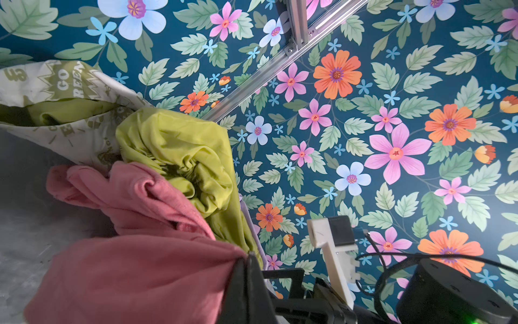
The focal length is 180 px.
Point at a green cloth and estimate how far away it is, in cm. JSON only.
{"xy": [62, 111], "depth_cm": 20.1}
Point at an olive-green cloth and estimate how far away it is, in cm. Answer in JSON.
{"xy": [180, 144], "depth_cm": 23.9}
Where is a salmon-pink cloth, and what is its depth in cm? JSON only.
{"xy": [162, 205], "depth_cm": 15.9}
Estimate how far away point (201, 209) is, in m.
0.257
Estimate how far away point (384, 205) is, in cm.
48.1
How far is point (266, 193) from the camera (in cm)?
59.7
